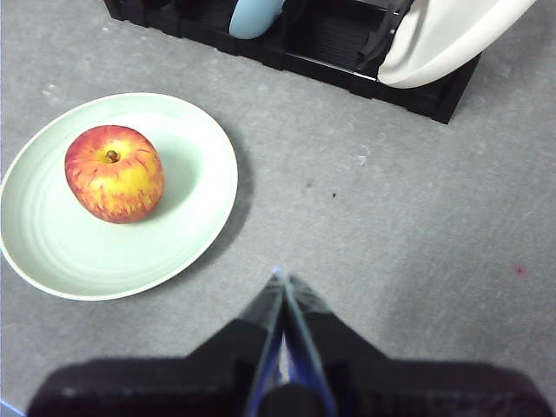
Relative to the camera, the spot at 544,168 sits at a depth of 355 mm.
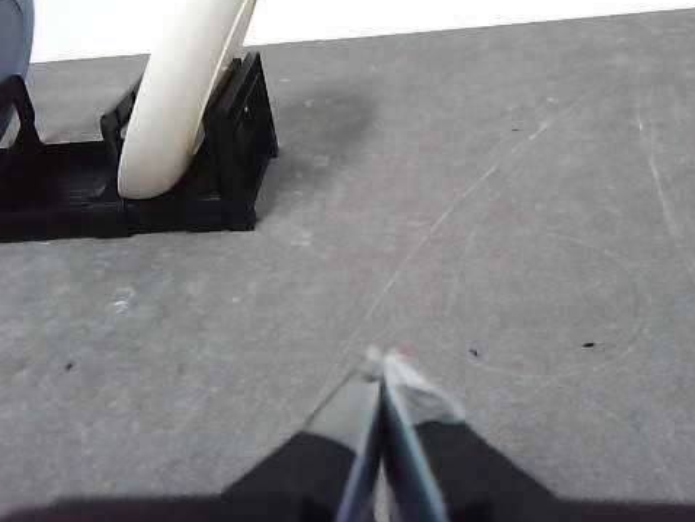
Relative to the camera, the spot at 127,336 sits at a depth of 345 mm.
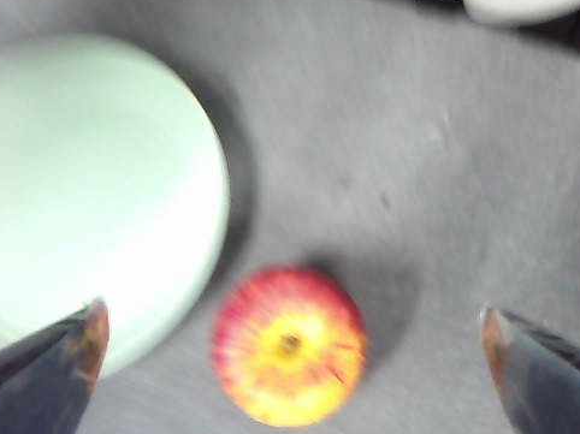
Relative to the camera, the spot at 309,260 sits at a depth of 297 mm.
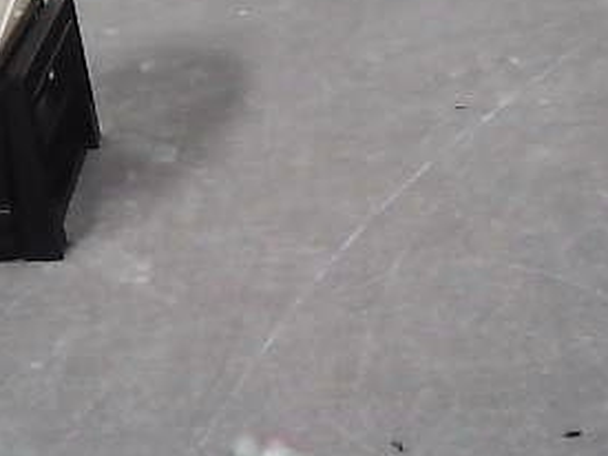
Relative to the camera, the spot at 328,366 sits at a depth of 340 mm.
